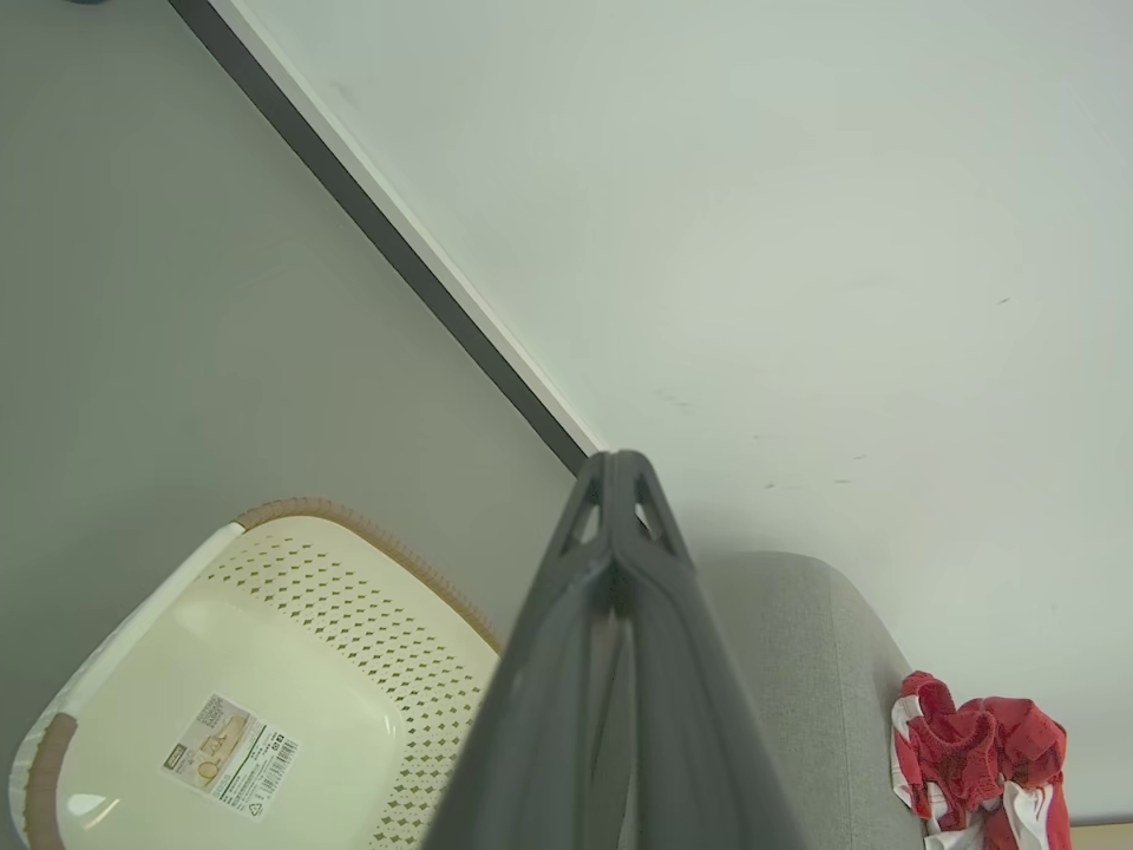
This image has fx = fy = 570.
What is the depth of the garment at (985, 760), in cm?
56.0
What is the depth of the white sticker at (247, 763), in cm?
43.7
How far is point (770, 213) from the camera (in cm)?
59.1
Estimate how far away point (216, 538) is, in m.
0.321
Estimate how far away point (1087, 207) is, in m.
0.532
